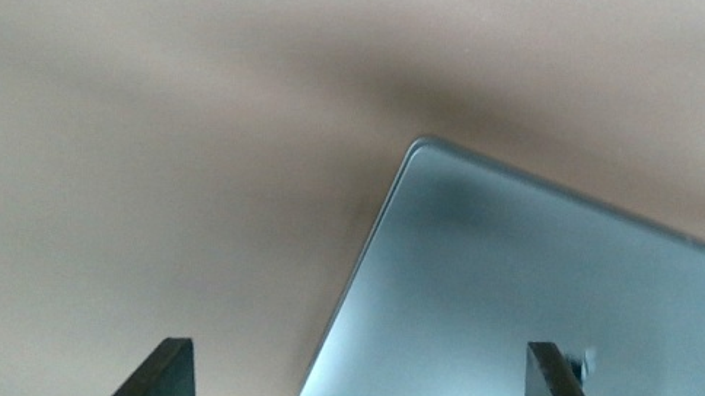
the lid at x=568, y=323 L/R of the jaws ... right
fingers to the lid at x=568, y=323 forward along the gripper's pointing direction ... 18.0 centimeters
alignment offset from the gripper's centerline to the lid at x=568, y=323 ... 11.6 centimeters right / 6.9 centimeters down
